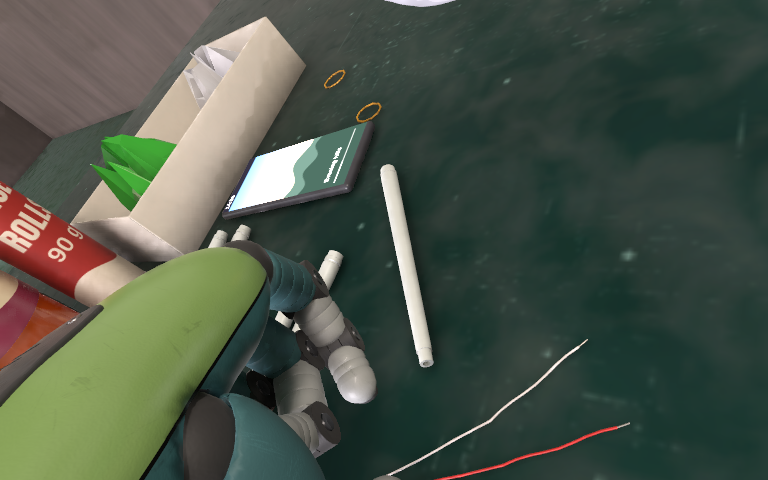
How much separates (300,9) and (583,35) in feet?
1.640

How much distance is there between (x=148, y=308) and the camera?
0.330 feet

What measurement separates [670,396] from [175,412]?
190 mm

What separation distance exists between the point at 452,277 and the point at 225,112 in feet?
1.092

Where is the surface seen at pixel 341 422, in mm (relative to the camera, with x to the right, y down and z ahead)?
(-23, 99, 286)

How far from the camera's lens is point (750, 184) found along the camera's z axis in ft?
0.771

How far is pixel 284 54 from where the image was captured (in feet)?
1.921

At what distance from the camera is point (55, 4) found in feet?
11.003

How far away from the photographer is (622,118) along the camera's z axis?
299 mm

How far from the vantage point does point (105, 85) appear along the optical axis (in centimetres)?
401.1

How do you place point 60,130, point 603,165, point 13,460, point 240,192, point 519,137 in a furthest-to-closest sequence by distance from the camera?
point 60,130 > point 240,192 > point 519,137 > point 603,165 > point 13,460

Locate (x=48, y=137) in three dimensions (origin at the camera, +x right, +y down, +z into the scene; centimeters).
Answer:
(-341.3, -104.3, 533.6)

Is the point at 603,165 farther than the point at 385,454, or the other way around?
the point at 603,165

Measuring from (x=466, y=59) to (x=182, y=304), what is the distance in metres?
0.375

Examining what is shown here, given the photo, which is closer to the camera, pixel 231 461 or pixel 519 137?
pixel 231 461

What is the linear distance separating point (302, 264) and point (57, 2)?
4043 millimetres

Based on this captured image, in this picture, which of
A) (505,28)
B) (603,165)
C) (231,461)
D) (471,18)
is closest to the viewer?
(231,461)

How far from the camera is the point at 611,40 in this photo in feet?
1.122

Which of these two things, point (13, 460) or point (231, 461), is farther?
point (231, 461)

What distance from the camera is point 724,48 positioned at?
287mm

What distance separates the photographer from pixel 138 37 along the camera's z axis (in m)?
3.325

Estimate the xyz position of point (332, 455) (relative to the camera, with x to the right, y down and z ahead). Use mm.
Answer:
(-27, 114, 277)

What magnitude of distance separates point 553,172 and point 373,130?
0.179m
